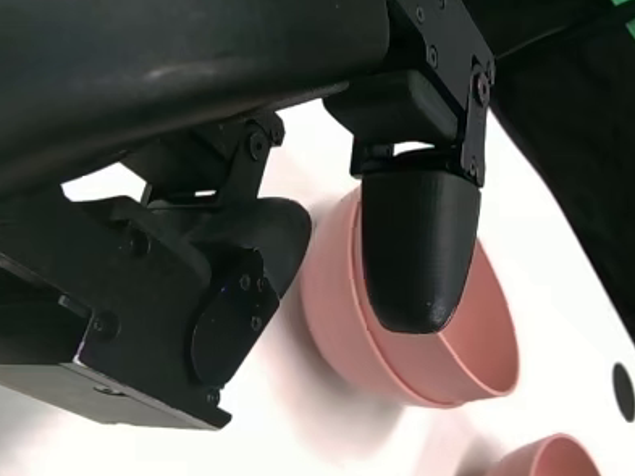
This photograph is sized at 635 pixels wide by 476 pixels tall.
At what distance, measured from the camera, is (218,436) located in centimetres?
26.7

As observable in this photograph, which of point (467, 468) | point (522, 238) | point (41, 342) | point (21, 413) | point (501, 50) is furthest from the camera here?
point (501, 50)

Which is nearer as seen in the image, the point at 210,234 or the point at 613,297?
the point at 210,234

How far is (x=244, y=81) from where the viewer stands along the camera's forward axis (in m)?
0.073

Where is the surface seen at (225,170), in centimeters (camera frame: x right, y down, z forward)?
(-1.8, -1.4, 13.1)

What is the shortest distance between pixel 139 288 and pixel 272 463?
21.0 centimetres

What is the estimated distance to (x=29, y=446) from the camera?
0.215 metres

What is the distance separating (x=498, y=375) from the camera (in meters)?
0.312

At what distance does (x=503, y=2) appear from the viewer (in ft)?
2.750

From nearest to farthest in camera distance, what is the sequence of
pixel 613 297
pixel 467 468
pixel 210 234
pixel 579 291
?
pixel 210 234, pixel 467 468, pixel 579 291, pixel 613 297

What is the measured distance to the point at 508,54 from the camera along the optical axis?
86.5 cm

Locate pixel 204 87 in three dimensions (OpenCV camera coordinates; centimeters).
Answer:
(-1.2, -1.6, 6.9)

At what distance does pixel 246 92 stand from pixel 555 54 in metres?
0.866

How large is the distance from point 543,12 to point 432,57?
2.660ft

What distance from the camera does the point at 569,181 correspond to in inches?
36.05

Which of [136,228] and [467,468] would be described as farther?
[467,468]

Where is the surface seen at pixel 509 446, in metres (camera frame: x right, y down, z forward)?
(0.133, 0.145, 0.433)

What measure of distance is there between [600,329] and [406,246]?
0.579 metres

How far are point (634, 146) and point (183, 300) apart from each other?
34.86 inches

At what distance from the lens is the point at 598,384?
58.0 centimetres

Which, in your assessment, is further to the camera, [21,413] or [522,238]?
[522,238]

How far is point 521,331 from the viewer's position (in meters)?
0.495
